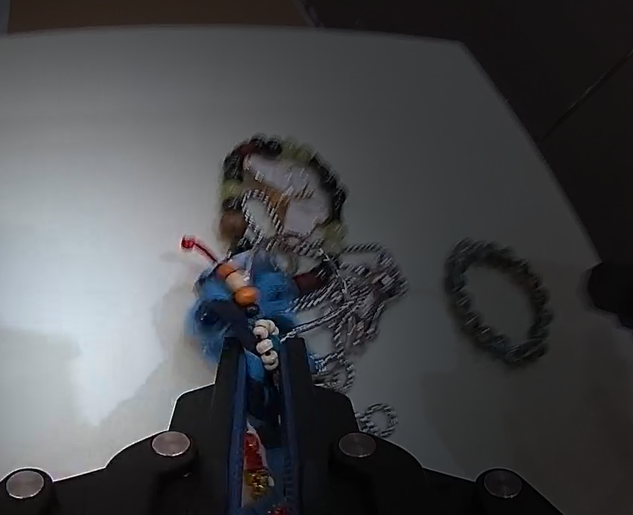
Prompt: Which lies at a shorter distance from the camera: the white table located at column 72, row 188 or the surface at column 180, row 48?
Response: the white table located at column 72, row 188

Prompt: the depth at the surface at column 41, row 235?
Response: around 141 millimeters

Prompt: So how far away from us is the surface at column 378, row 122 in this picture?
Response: around 239 millimeters

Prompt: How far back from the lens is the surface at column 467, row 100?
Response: around 288 millimeters

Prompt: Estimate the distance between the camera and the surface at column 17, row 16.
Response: around 702 millimeters

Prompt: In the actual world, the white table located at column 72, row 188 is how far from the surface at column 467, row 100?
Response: around 245 millimeters

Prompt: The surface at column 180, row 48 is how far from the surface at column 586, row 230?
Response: around 605 millimeters

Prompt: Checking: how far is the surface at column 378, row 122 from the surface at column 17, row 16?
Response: around 866 millimeters

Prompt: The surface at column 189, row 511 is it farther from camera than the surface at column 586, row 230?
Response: no

